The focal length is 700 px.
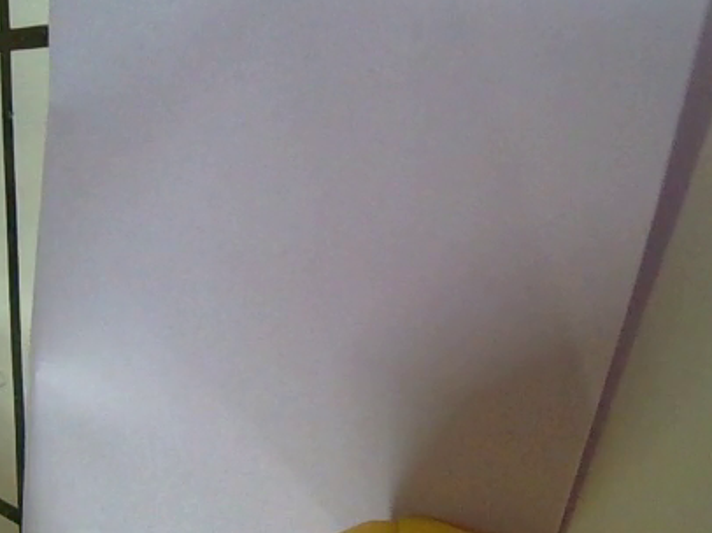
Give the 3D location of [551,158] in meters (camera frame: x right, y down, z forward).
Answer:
(0.022, -0.012, 0.077)

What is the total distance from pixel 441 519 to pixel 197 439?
0.046 m

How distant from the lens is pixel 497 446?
0.084m

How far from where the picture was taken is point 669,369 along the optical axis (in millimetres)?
72

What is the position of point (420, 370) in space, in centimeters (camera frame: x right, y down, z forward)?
(0.8, 1.4, 9.0)

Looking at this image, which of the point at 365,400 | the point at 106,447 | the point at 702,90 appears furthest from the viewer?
the point at 106,447

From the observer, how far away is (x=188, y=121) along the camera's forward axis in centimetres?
11.0

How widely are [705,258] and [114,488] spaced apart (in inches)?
4.38

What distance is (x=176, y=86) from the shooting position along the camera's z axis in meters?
0.111

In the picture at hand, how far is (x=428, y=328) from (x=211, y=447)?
0.156 feet

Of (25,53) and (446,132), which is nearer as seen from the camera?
(446,132)

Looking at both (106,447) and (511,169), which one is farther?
(106,447)

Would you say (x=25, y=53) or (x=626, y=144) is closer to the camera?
(x=626, y=144)

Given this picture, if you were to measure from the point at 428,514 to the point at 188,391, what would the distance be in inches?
1.86

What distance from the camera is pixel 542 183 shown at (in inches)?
3.08

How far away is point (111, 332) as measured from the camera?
0.416ft

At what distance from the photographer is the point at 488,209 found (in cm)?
8.2

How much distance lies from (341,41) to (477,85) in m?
0.021

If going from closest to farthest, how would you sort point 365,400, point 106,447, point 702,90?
point 702,90
point 365,400
point 106,447

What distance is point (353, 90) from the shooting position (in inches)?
3.63

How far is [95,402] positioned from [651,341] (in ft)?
0.334

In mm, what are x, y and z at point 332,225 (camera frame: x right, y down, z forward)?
(-3, -6, 96)

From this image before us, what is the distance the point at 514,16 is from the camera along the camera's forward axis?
0.079 m
